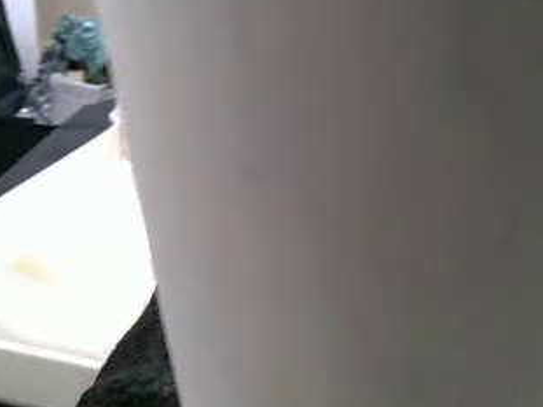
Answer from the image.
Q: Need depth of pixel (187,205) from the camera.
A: Measured from the camera, pixel (187,205) is 0.058 meters away.
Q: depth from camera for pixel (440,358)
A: Pixel (440,358) has a depth from the camera of 0.054 meters.
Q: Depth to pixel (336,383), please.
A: The range from the camera to pixel (336,383) is 0.057 meters.
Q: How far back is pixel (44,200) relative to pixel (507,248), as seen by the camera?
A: Pixel (44,200) sits deeper in the scene than pixel (507,248), by 0.415 meters.
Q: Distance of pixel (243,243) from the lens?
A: Relative to the camera, pixel (243,243) sits at a depth of 0.055 meters.
